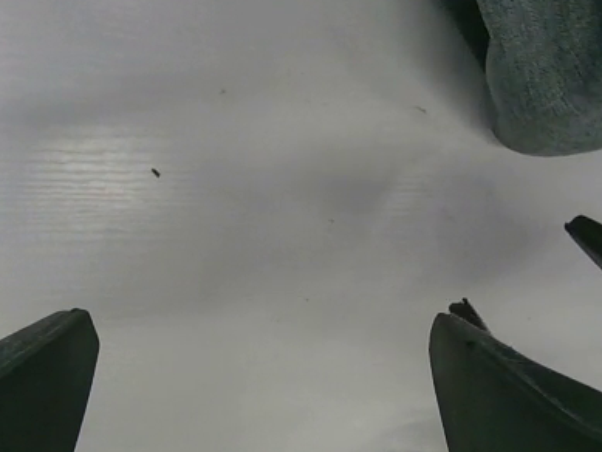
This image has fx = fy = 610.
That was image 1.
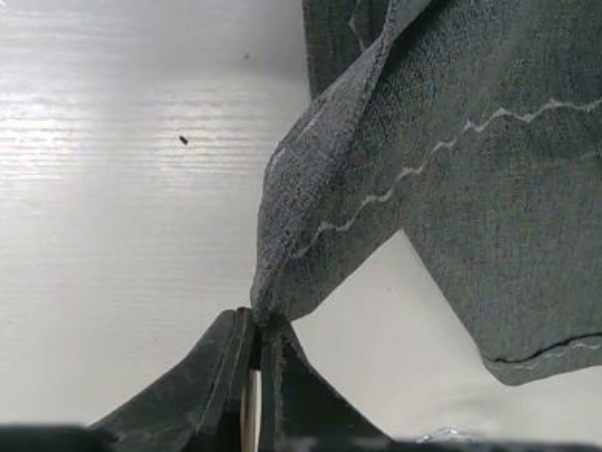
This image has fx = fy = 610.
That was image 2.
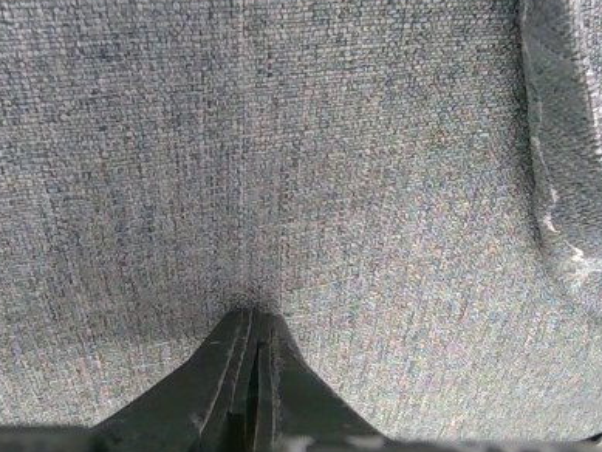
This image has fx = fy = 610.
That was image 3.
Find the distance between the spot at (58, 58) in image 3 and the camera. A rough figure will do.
Approx. 9 cm.
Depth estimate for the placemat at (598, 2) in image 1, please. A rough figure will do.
Approx. 21 cm.
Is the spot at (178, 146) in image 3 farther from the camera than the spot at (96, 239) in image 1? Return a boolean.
False
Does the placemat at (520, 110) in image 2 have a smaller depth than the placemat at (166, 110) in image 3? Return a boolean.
False
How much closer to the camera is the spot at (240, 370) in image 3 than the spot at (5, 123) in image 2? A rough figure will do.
13 cm.
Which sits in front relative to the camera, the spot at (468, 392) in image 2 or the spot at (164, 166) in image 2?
The spot at (164, 166) in image 2.
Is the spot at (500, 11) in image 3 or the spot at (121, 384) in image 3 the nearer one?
The spot at (500, 11) in image 3.
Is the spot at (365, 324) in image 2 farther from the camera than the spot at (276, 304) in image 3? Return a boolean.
True
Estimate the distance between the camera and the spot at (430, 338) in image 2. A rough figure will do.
Approx. 32 cm.
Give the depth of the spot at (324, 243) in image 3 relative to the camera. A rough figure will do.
Approx. 14 cm.
